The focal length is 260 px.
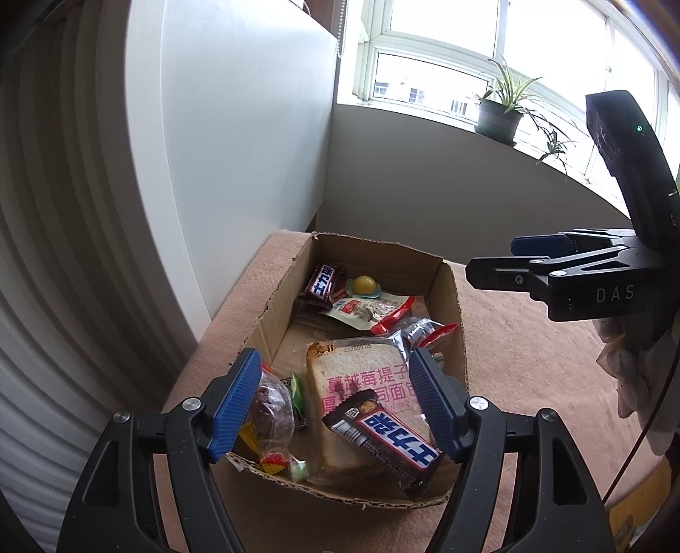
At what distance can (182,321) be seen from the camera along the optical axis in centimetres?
21.7

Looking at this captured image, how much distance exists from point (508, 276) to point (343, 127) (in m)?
0.685

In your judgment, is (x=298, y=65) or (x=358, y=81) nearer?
(x=298, y=65)

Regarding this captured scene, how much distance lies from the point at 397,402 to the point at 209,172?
25.9 centimetres

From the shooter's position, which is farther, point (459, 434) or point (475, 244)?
point (475, 244)

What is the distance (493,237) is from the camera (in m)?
0.754

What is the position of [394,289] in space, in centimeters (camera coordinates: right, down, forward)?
(7.4, 0.9, 32.1)

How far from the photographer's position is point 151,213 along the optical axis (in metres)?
0.147

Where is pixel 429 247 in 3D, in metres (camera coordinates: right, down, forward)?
(0.317, -0.116, 0.833)

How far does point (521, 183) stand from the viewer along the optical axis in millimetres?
617

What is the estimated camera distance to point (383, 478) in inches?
6.24

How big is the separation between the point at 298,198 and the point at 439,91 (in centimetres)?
117.9

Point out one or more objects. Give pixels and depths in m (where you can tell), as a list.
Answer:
- red-edged packet (370, 310): 0.250 m
- brown chocolate bar (322, 286): 0.283 m
- open cardboard box (276, 306): 0.229 m
- yellow jelly cup (362, 284): 0.293 m
- potted plant (502, 115)
- bagged bread slice (357, 383): 0.183 m

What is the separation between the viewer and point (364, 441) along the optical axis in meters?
0.140

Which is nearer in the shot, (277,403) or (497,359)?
(277,403)

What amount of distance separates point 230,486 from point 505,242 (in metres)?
0.946

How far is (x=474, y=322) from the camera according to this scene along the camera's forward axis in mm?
299

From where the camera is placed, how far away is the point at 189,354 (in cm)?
25.6
